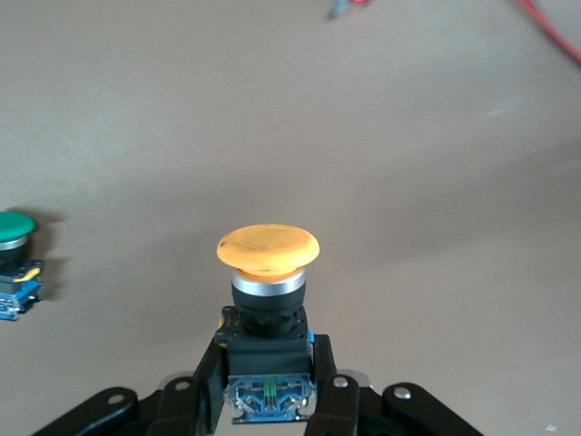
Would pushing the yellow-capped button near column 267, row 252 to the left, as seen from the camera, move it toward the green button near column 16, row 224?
Yes
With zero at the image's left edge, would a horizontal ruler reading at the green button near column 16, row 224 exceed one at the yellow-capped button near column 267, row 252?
No
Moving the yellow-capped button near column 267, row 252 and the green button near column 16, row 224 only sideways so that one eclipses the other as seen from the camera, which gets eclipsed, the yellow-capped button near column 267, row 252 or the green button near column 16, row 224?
The green button
